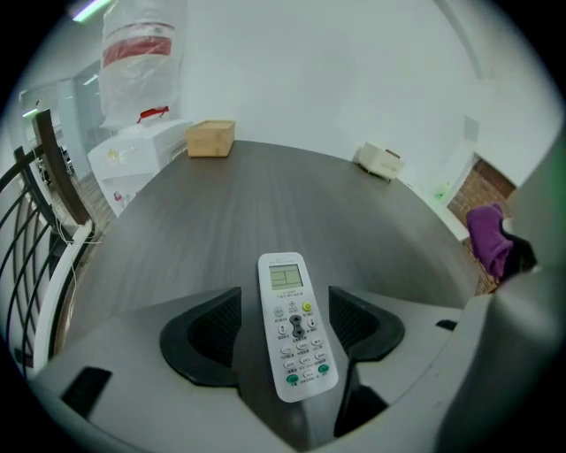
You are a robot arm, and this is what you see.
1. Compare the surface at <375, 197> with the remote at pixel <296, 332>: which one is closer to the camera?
The remote at pixel <296, 332>.
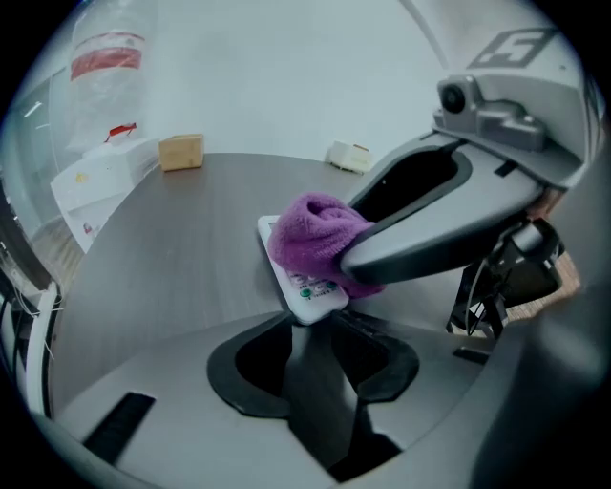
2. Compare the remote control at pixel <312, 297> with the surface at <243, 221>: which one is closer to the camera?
The remote control at pixel <312, 297>.
